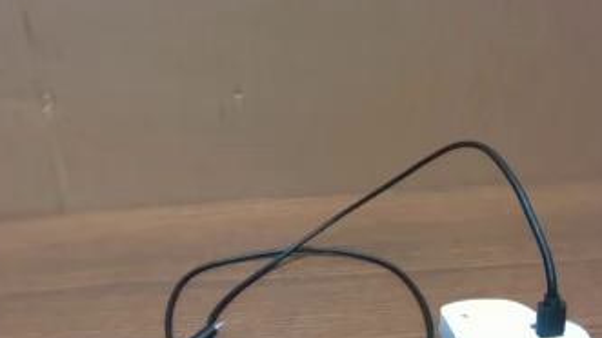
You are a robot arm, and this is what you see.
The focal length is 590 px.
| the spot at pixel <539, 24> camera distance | 60.8 centimeters. |
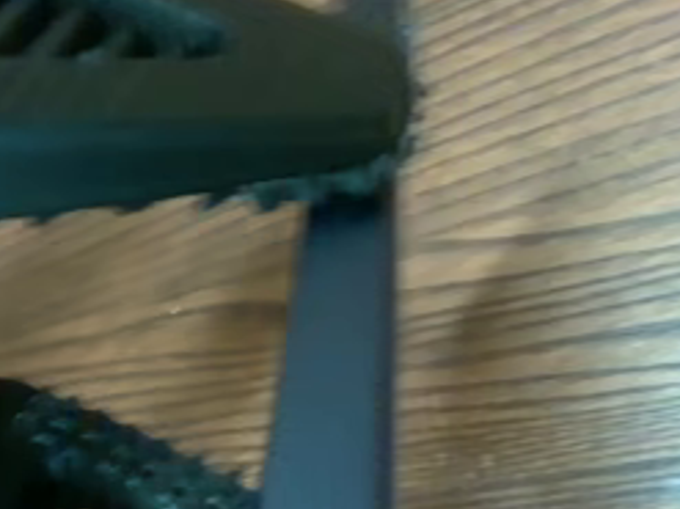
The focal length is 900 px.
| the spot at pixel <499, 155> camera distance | 26.4 centimeters. |
